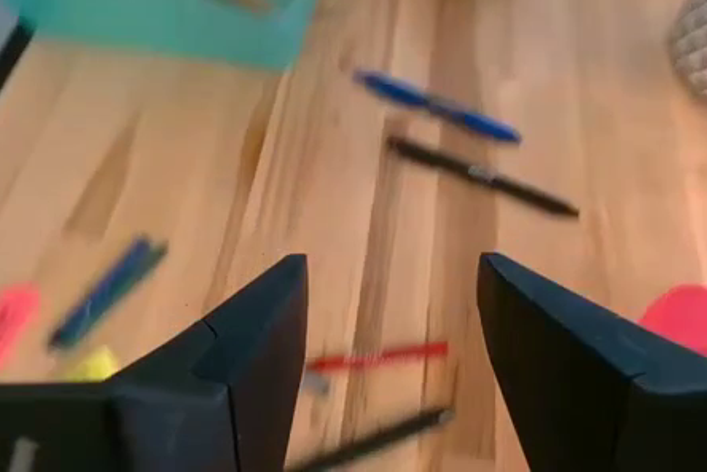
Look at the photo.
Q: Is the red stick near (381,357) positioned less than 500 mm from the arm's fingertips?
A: Yes
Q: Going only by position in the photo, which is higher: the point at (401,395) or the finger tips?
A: In the photo, the finger tips appear higher than the point at (401,395).
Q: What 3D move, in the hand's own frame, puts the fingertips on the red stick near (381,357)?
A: In the end effector's own frame, reaching the red stick near (381,357) takes a move of 7 mm to the right, 155 mm down and 165 mm forward.
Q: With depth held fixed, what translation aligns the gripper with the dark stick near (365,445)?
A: Just 3 mm to the left and 185 mm down.
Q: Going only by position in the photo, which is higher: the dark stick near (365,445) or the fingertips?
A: The fingertips are higher in the photo.
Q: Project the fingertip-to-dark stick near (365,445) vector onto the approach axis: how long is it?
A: 127 mm more.
